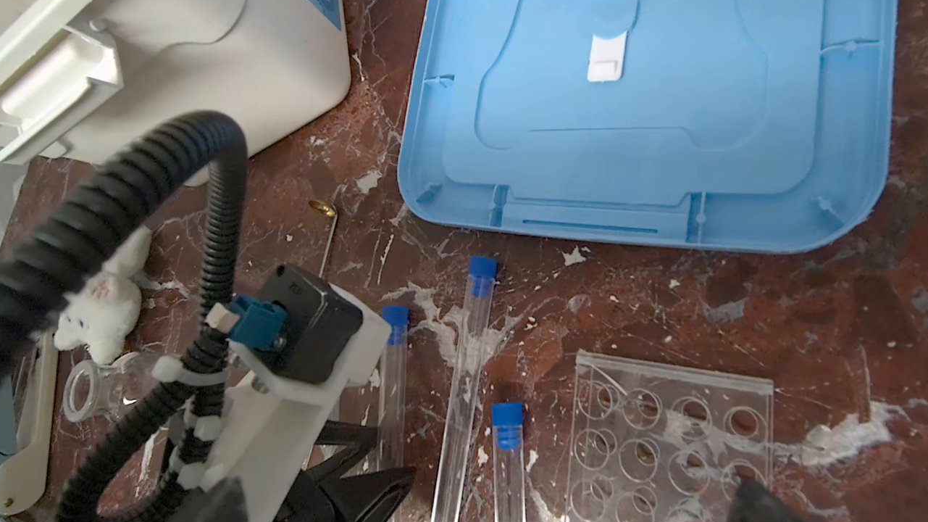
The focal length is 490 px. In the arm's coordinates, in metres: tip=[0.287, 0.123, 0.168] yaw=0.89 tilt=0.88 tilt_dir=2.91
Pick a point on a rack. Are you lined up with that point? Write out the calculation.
Rack: pixel (669, 462)
Spot straight below the gripper: (632, 429)
Error right in the picture ≈ 0.015 m
Error up in the picture ≈ -0.012 m
Picture right, in the arm's axes = (cos(yaw), sin(yaw)) = (cos(0.89), sin(0.89)) = (0.629, 0.777)
Picture up, in the arm's axes = (-sin(yaw), cos(yaw)) = (-0.777, 0.629)
Move = error right × picture right + error up × picture up = 0.015 × (0.629, 0.777) + (-0.012) × (-0.777, 0.629) = (0.019, 0.004) m
Goal = tip + move = (0.287, 0.123) + (0.019, 0.004) = (0.306, 0.127) m
Length of the move = √(0.019² + 0.004²) = 0.019 m
Lined up (within 0.02 m)? 0.019 < 0.02, so yes
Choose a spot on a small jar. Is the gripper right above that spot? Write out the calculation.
Small jar: pixel (93, 389)
Spot straight below the gripper: (632, 429)
Error right in the picture ≈ -0.307 m
Error up in the picture ≈ 0.017 m
Picture right, in the arm's axes = (cos(yaw), sin(yaw)) = (cos(0.89), sin(0.89)) = (0.629, 0.777)
Picture up, in the arm's axes = (-sin(yaw), cos(yaw)) = (-0.777, 0.629)
Move = error right × picture right + error up × picture up = -0.307 × (0.629, 0.777) + 0.017 × (-0.777, 0.629) = (-0.206, -0.228) m
Goal = tip + move = (0.287, 0.123) + (-0.206, -0.228) = (0.081, -0.105) m
Length of the move = √((-0.206)² + (-0.228)²) = 0.307 m
Lined up (within 0.02 m)? 0.307 ≥ 0.02, so no
